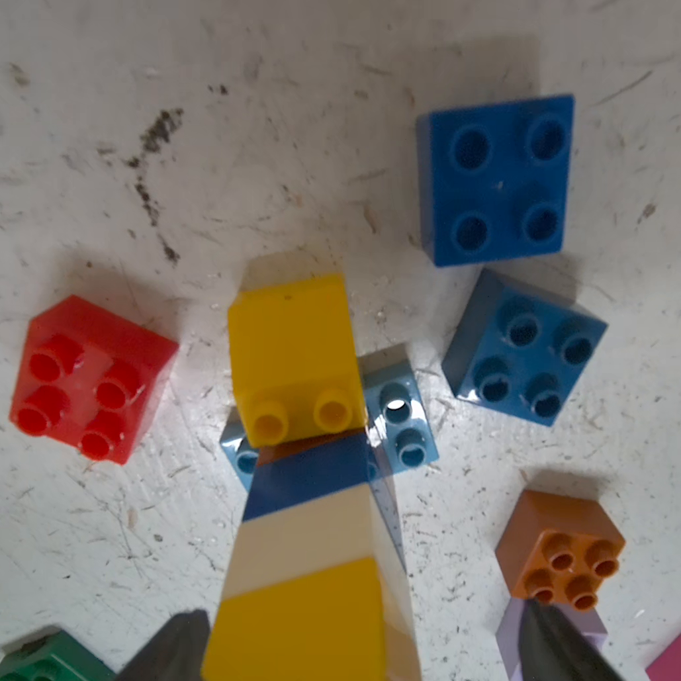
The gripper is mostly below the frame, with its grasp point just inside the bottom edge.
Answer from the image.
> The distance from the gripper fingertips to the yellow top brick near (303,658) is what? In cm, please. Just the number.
2.8
